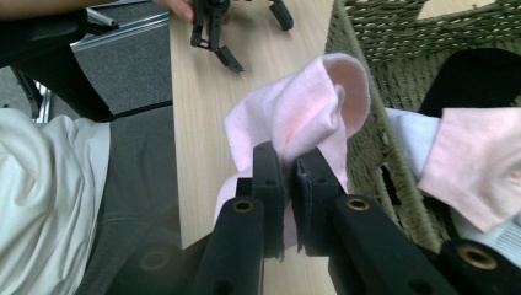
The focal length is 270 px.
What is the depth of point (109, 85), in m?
1.24
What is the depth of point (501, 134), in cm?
24.7
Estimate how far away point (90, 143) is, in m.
0.41
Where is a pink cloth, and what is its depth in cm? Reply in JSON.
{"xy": [471, 177], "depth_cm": 24.2}
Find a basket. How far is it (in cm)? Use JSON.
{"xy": [402, 46], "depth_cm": 30.5}
